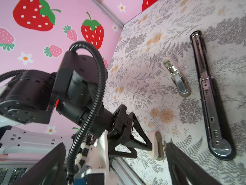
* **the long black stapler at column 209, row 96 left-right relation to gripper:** right
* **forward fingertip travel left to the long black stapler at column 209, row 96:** 122 mm
